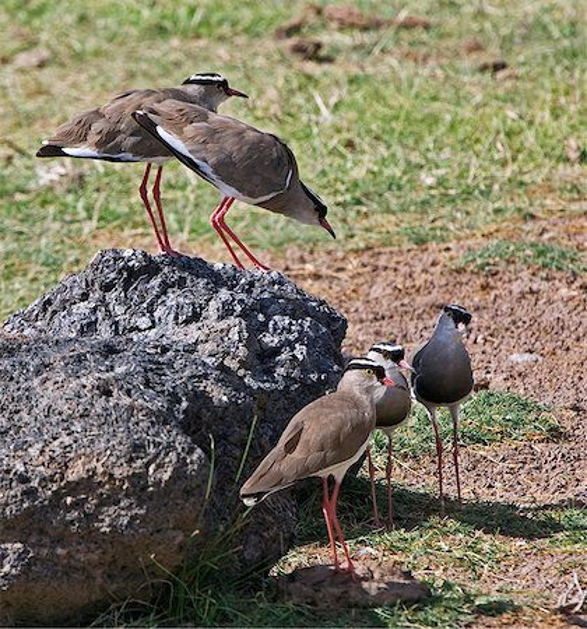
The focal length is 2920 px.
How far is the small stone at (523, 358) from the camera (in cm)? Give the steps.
Endpoints: (508, 359), (541, 357)
Physical span: about 17.7 cm
Apparent span = sqrt((541 - 508)^2 + (359 - 357)^2) = 33 px
Distance from the camera = focal length * physical span / apparent span = 2920 * 17.7 / 33 = 1566.2 cm
